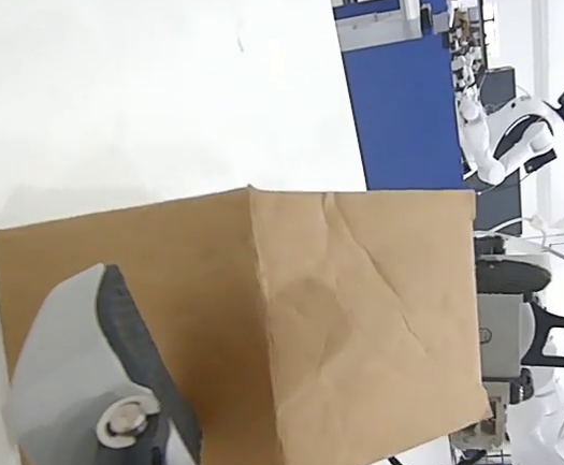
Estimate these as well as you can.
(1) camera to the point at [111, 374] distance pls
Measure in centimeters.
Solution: It's 9 centimeters away.
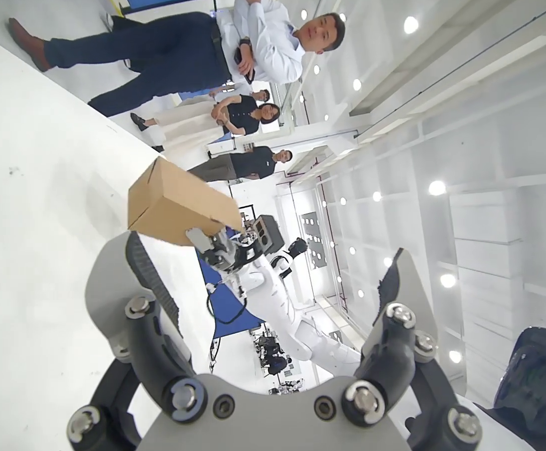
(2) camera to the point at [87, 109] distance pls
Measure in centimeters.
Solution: It's 37 centimeters away.
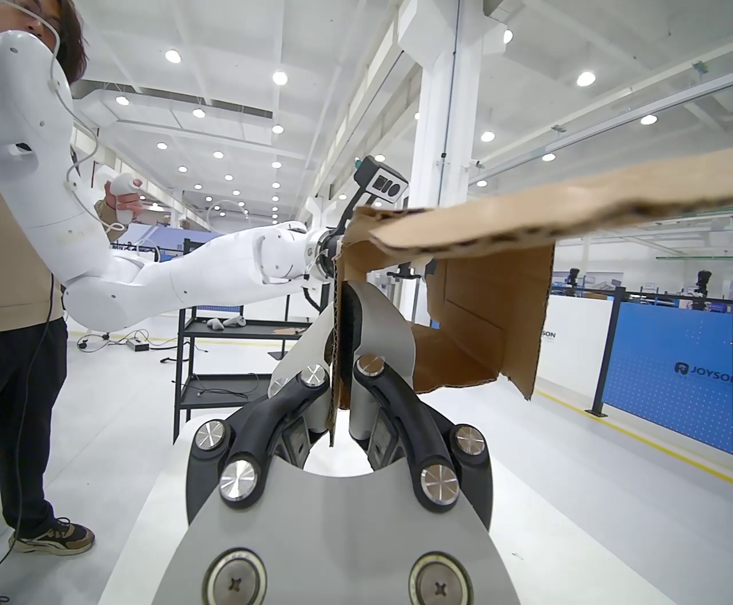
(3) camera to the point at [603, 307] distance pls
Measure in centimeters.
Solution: It's 235 centimeters away.
